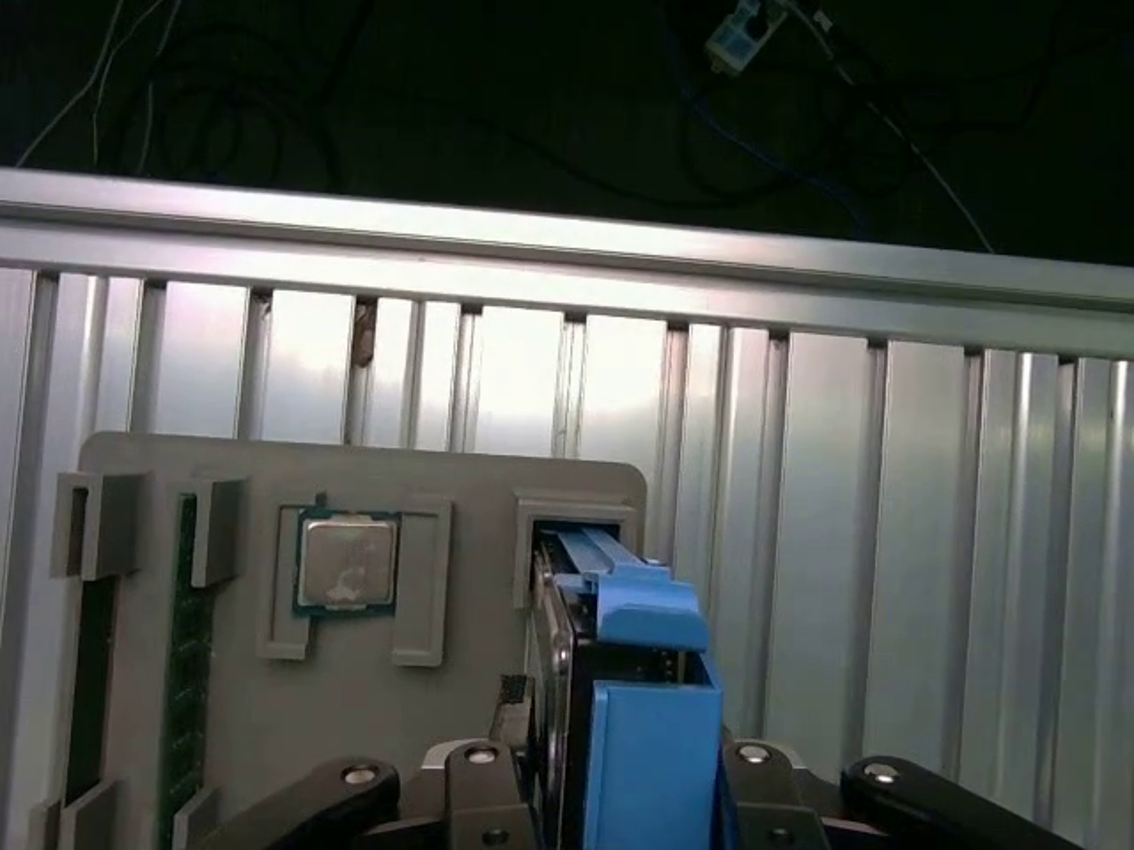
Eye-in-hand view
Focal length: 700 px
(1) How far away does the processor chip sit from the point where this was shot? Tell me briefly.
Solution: The z-distance from the camera to the processor chip is 24.7 cm.
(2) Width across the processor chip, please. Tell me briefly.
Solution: The real width of the processor chip is roughly 3.3 cm.
